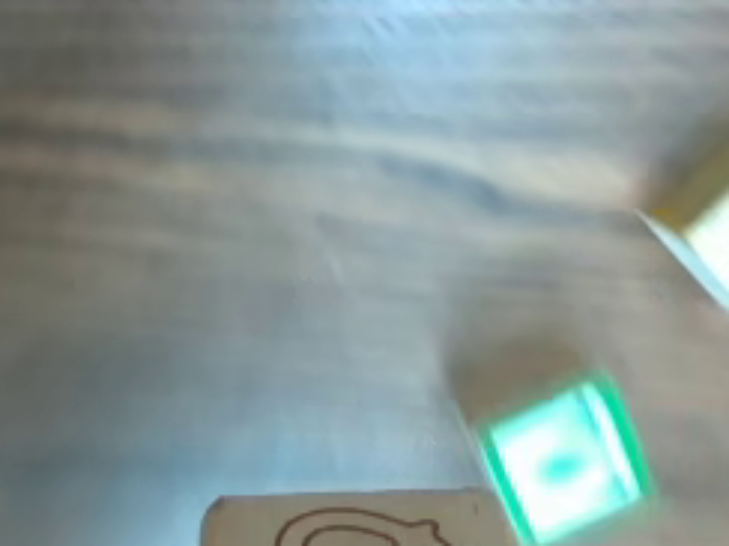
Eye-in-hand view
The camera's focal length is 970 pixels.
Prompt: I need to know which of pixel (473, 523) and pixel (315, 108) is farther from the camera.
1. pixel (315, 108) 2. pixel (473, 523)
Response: 1

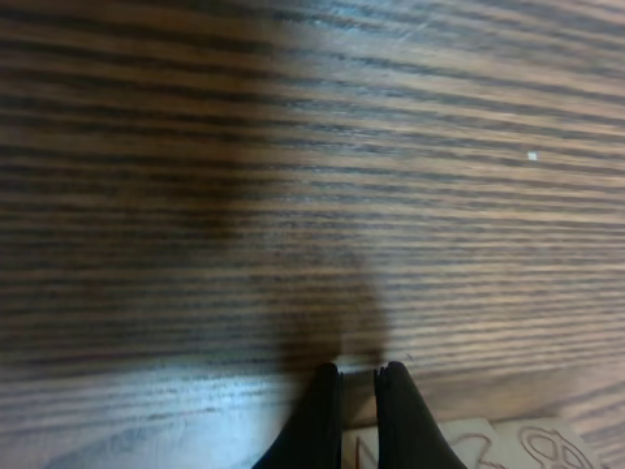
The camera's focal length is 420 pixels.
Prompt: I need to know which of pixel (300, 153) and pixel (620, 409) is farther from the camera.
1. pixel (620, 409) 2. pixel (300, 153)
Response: 1

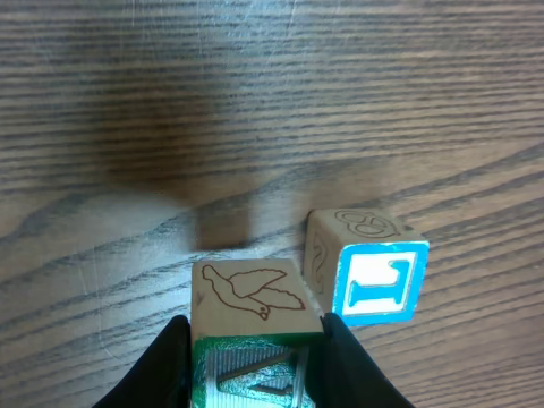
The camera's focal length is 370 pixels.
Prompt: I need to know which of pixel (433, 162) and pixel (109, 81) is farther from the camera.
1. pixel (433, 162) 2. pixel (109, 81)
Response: 1

